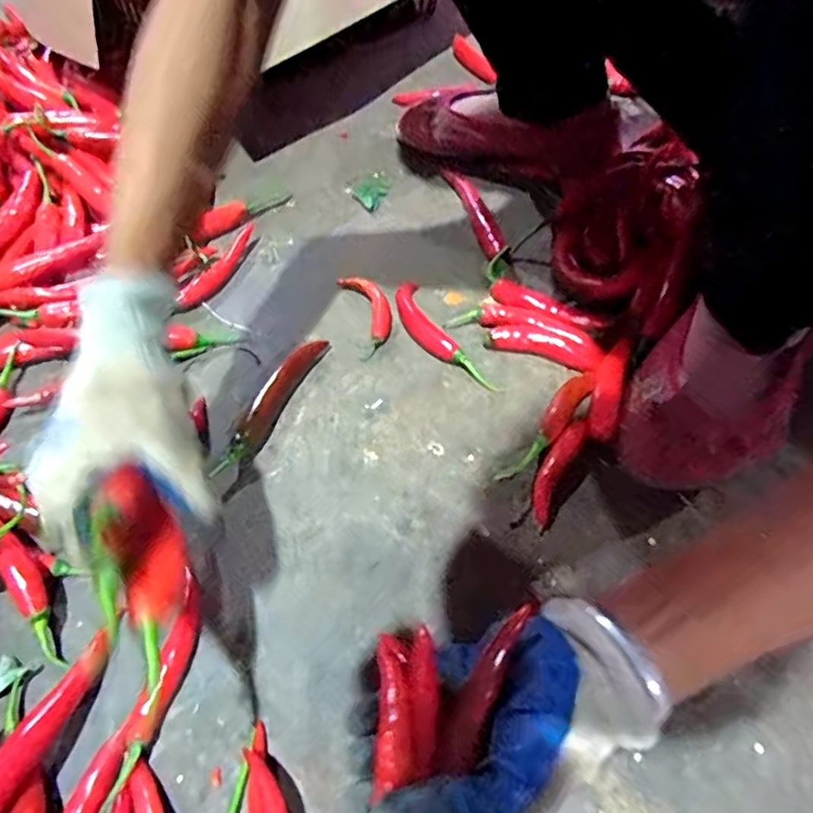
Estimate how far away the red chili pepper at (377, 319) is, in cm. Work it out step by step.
Endpoints: (342, 277), (372, 355)
True span ≈ 7.1 cm
Span in the image = √((372 - 342)² + (355 - 277)²) = 84 px
Focal length ≈ 610 px
Distance = focal length · true span / span in the image = 610 · 7.1 / 84 = 51.6 cm
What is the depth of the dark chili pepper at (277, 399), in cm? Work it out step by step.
Endpoints: (312, 338), (220, 473)
True span ≈ 12.6 cm
Span in the image = √((312 - 220)² + (473 - 338)²) = 163 px
Distance = focal length · true span / span in the image = 610 · 12.6 / 163 = 47.2 cm
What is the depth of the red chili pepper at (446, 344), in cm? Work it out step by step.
Endpoints: (405, 282), (490, 390)
True span ≈ 11.2 cm
Span in the image = √((490 - 405)² + (390 - 282)²) = 137 px
Distance = focal length · true span / span in the image = 610 · 11.2 / 137 = 49.9 cm
